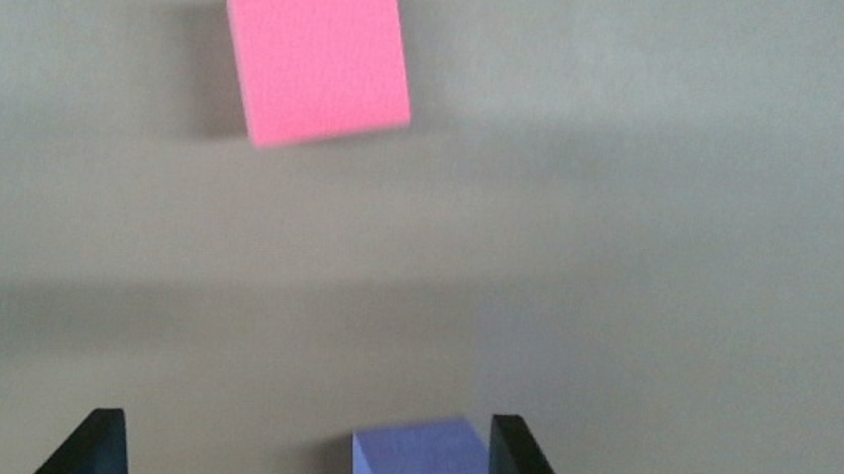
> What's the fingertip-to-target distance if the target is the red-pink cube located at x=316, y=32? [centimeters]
approx. 13.9 centimeters
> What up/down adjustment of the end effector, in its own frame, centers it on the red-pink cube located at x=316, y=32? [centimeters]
up: 12.1 centimeters
